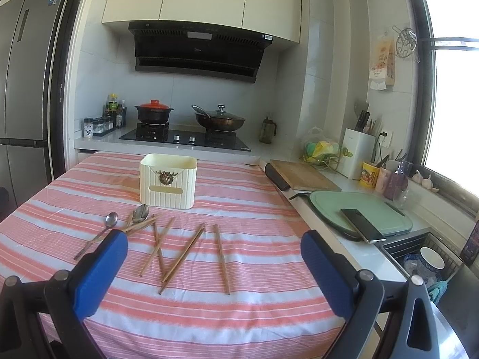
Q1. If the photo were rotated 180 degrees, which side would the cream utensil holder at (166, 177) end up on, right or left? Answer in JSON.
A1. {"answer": "right"}

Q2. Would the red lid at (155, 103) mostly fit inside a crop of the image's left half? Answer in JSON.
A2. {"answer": "yes"}

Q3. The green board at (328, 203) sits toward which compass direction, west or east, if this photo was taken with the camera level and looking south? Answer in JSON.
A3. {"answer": "west"}

